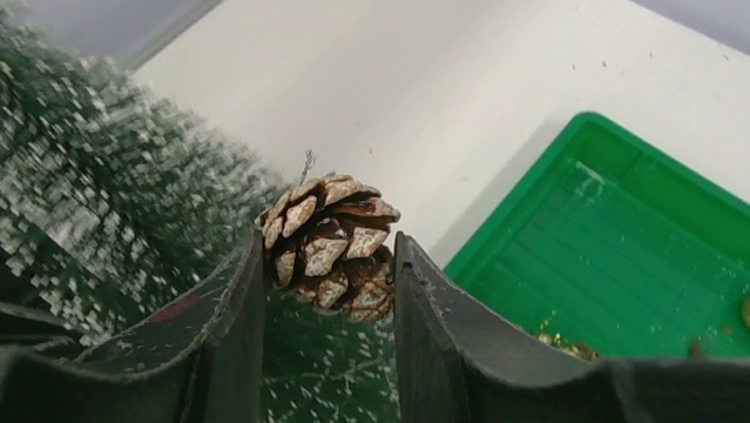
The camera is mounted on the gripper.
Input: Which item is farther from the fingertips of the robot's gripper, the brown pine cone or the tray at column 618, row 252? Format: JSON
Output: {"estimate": "tray"}
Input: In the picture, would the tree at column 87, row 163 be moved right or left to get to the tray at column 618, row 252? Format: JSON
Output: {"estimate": "right"}
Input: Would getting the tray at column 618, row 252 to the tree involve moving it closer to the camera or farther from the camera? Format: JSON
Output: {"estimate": "closer"}
